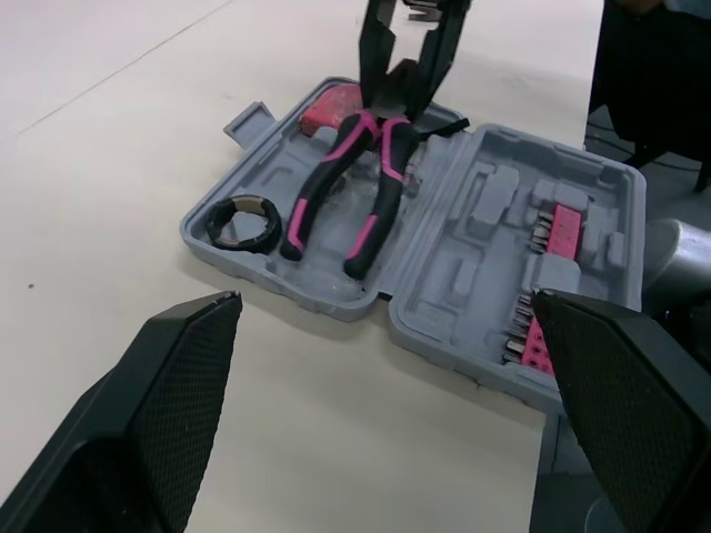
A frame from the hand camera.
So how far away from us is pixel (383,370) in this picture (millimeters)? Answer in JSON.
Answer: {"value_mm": 217}
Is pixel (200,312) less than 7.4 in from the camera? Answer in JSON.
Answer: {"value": true}
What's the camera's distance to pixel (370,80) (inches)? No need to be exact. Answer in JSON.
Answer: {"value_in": 10}
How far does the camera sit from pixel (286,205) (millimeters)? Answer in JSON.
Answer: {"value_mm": 270}
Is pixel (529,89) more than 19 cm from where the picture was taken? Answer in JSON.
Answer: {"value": true}
